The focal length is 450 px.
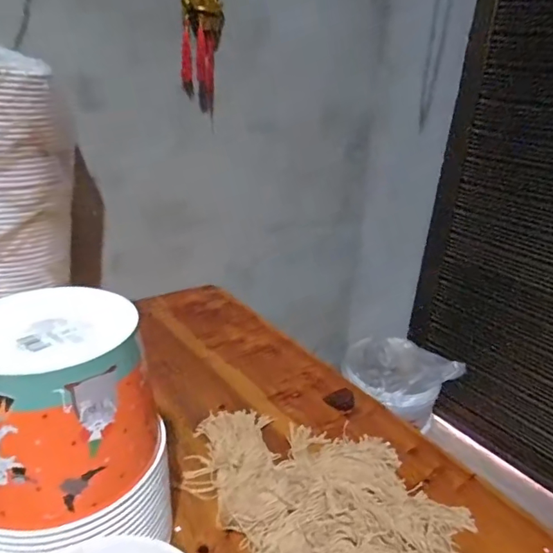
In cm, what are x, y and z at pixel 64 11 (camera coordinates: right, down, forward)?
(-33.9, -43.1, 78.1)

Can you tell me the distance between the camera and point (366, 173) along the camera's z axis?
130.3 cm

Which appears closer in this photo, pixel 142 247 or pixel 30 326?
pixel 30 326

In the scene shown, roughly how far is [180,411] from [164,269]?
0.49 m

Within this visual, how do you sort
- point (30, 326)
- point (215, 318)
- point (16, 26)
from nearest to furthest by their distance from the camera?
point (30, 326), point (16, 26), point (215, 318)

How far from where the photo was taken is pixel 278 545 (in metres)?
0.46

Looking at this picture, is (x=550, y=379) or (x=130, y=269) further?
(x=550, y=379)

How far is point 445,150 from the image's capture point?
1.47 m

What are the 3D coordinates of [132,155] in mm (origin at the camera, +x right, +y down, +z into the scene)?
(-287, -244, 956)

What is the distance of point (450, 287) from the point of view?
4.975 feet

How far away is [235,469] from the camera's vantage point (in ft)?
1.81

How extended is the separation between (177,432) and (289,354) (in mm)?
243

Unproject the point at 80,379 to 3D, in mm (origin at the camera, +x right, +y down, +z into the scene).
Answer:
(-138, 74, 341)

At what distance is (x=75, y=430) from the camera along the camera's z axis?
34.9 centimetres

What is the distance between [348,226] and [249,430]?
85.0 centimetres

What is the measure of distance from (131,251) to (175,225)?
0.393ft

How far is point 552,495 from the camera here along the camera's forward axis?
1372mm

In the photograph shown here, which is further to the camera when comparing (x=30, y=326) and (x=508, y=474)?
(x=508, y=474)

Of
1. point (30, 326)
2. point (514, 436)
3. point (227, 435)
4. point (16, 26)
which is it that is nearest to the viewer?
point (30, 326)

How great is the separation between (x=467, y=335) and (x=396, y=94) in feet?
2.76

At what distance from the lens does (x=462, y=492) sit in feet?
1.82

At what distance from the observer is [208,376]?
77.2 cm

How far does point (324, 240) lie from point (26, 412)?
112.1cm
